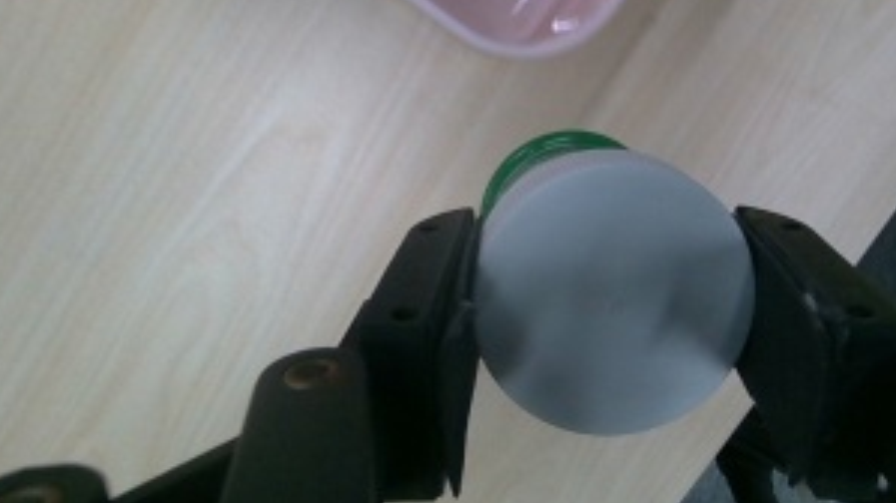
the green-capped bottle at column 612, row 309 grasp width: 40 mm.
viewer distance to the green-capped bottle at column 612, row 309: 92 mm.
